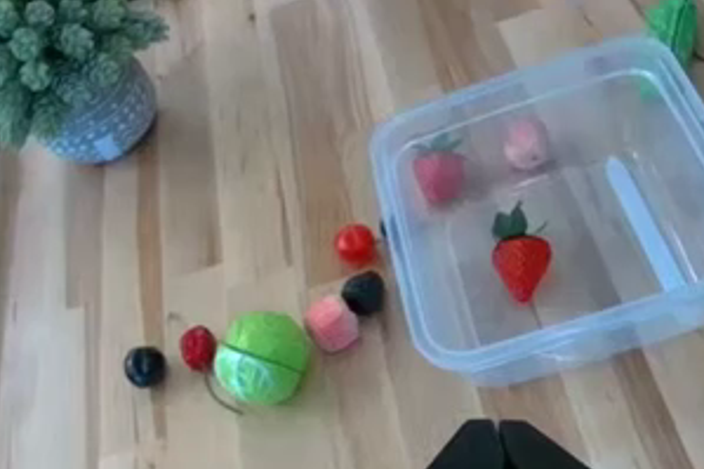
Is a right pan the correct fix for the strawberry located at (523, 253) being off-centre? yes
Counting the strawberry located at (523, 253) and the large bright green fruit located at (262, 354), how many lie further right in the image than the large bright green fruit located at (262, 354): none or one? one
